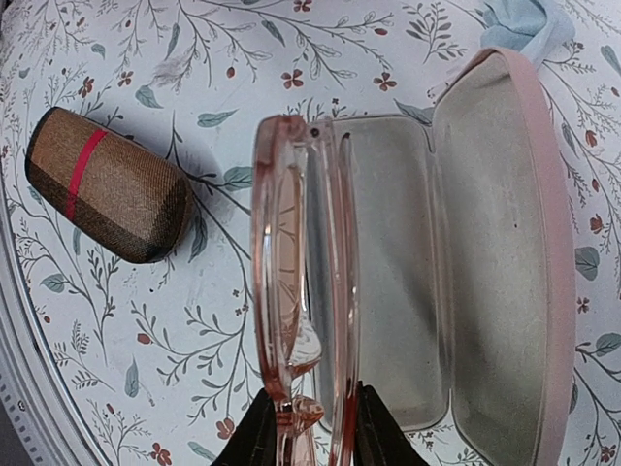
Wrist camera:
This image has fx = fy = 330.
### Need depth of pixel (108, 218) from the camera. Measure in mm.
154 millimetres

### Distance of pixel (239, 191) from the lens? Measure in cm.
18.2 centimetres

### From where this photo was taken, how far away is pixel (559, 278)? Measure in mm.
78 millimetres

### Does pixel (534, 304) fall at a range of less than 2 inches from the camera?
No

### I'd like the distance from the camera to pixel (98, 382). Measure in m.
0.185 metres

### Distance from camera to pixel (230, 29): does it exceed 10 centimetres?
Yes

